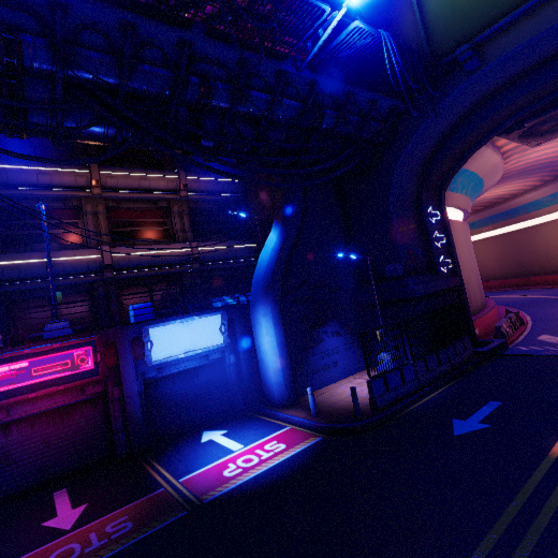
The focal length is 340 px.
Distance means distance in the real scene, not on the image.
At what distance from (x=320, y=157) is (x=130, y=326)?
34.7 ft

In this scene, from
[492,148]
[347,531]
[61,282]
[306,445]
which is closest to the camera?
[347,531]

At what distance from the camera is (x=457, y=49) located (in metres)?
13.2

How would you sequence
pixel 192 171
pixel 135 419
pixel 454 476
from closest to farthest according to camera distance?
pixel 454 476 → pixel 135 419 → pixel 192 171

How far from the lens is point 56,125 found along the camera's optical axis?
361 inches

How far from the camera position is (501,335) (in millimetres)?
19584

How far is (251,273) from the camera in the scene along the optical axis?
24.4 meters

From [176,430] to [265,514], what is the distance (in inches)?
309

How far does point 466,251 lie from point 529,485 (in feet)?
62.1

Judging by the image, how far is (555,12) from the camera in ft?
37.7

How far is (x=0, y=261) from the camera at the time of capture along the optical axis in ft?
50.5

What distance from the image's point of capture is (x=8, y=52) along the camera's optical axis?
757 cm

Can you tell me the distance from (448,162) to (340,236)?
6.94m

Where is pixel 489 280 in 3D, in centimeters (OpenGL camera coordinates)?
(3131, -13, -5201)

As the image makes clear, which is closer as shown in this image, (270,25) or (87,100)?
(270,25)

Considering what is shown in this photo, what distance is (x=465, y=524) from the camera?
6779 millimetres

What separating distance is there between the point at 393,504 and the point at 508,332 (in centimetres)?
1637

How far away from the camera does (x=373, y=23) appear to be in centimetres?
1668

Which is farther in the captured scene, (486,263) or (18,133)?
(486,263)

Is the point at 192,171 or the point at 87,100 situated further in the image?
the point at 192,171

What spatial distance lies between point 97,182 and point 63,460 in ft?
43.9

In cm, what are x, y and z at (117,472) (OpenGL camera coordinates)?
(-554, -660, -1184)

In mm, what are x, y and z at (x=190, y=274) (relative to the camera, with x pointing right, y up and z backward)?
(-5642, 342, -21626)
